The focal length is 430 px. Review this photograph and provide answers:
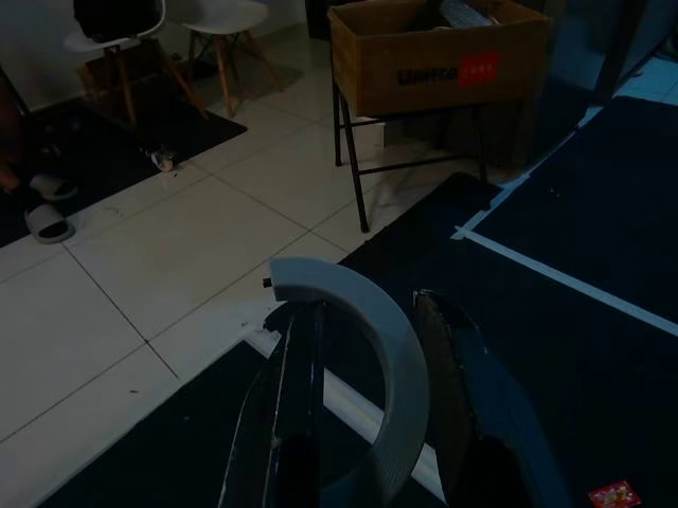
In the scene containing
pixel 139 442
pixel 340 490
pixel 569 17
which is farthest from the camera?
pixel 569 17

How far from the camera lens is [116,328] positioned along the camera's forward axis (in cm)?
109.6

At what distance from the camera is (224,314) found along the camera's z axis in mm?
1097

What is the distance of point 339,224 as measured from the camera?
1329 mm

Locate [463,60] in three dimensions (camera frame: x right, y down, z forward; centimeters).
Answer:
(26.6, -41.6, 94.5)

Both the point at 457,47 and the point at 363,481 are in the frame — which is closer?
the point at 363,481

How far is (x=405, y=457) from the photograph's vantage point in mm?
83

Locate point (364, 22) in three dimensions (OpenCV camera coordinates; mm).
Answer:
(61, -595, 1127)

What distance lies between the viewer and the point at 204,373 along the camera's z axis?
0.969 m

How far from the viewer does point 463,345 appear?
0.077m

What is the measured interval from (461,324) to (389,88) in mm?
957

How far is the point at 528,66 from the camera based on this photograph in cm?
98.0

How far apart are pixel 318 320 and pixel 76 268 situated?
143.1cm

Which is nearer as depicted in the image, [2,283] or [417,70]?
[417,70]

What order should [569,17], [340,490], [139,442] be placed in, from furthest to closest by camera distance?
[569,17]
[139,442]
[340,490]

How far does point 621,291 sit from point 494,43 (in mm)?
651

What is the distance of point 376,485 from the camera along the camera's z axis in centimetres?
7.8

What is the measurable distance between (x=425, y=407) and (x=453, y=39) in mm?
984

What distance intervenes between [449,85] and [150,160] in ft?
4.140

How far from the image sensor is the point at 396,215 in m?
1.336

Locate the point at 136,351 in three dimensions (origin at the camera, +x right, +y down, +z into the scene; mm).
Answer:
(-494, 244, 1037)

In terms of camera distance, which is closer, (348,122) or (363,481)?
(363,481)

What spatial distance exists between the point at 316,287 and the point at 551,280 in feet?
3.663
